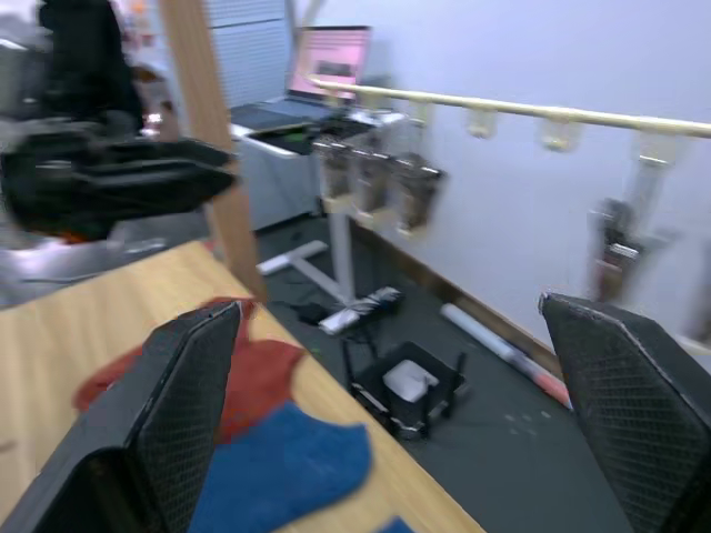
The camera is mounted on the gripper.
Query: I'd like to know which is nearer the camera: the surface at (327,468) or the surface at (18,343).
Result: The surface at (327,468)
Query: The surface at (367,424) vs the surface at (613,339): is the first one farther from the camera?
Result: Yes
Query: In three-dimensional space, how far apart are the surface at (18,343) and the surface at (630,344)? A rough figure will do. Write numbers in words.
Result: Twenty-two inches
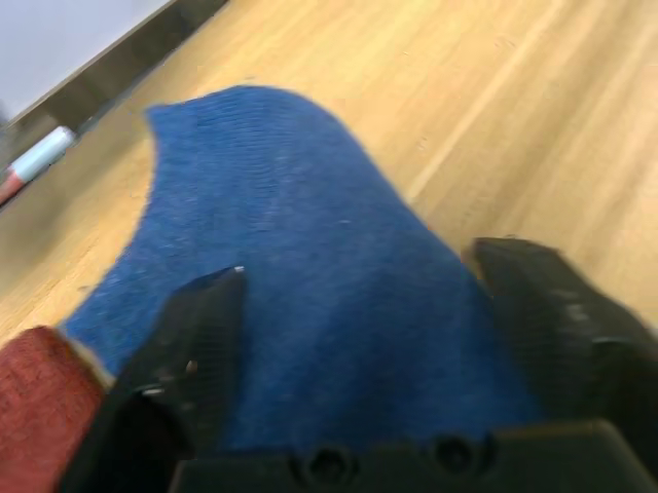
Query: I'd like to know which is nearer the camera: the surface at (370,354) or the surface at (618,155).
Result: The surface at (370,354)
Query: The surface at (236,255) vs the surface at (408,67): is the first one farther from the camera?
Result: No
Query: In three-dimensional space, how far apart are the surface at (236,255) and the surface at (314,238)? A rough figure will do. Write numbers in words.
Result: One inch
